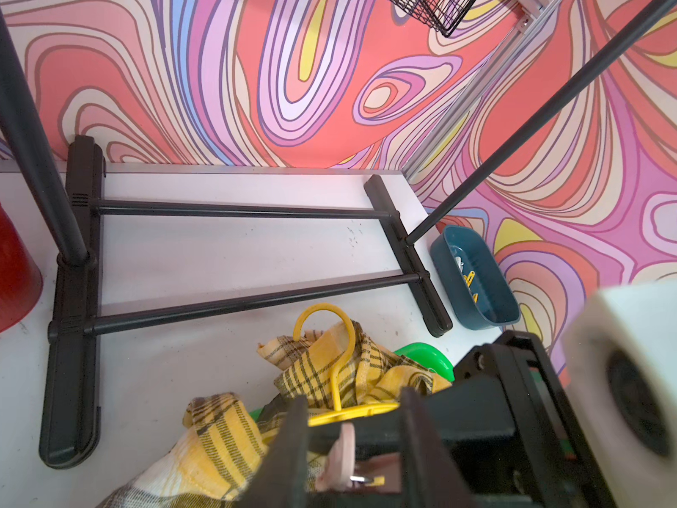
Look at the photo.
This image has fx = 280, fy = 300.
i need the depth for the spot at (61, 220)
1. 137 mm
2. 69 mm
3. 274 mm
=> 3
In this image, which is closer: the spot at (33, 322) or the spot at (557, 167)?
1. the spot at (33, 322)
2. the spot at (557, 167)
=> 1
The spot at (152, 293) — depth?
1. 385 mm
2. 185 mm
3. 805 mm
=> 1
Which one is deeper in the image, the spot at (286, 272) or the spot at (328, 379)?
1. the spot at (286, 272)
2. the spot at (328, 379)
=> 1
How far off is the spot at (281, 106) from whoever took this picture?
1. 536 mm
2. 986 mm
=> 1
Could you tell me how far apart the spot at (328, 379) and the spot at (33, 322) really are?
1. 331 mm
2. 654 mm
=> 1
